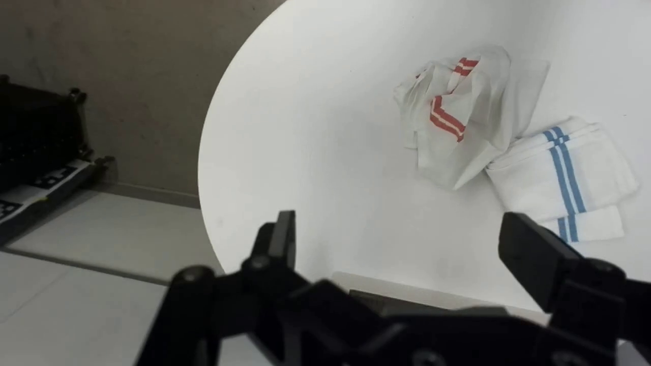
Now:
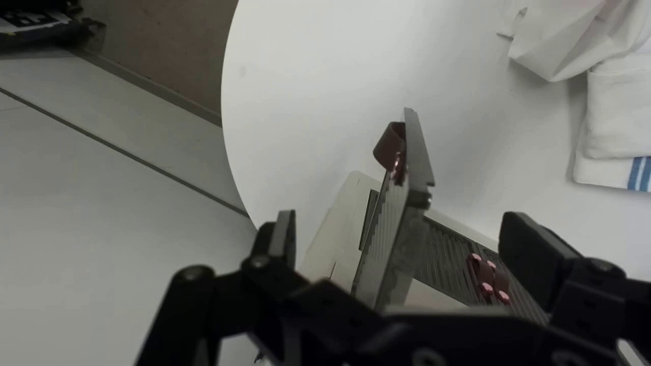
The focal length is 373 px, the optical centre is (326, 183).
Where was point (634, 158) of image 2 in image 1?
[558, 219]
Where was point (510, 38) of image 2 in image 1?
[416, 150]
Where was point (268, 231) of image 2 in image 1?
on the gripper
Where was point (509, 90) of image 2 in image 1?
[434, 185]
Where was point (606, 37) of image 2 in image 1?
[487, 142]
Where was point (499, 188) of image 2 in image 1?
[458, 259]
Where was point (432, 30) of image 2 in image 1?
[353, 157]
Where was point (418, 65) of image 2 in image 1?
[353, 184]
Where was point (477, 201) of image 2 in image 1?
[444, 273]
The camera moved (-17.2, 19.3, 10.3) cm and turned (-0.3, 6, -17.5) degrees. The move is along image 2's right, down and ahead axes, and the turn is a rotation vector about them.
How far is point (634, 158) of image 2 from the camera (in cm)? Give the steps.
In image 1: (558, 219)
Lens distortion: small
With the camera's turn undone = (558, 219) rotated by (0.3, -6, 17.5) degrees = (488, 274)
Parallax in x = 488 - 634 = -146 px
Pixels from centre = 488 - 326 = 162 px
Depth = (focal length * move right - pixels from centre * move ahead) / parallax = (373 * (-17.2) - 162 * 10.3) / (-146) = (-6415.6 - 1668.6) / (-146) = -8084.2 / (-146) = 55.4 cm
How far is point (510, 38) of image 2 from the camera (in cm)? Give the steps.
In image 1: (416, 150)
Lens distortion: small
With the camera's turn undone = (416, 150) rotated by (0.3, -6, 17.5) degrees = (382, 171)
Parallax in y = 171 - 38 = 133 px
Pixels from centre = 171 - 183 = -12 px
Depth = (focal length * move down - pixels from centre * move ahead) / parallax = (373 * 19.3 - (-12) * 10.3) / 133 = (7198.9 - (-123.6)) / 133 = 7322.5 / 133 = 55.1 cm
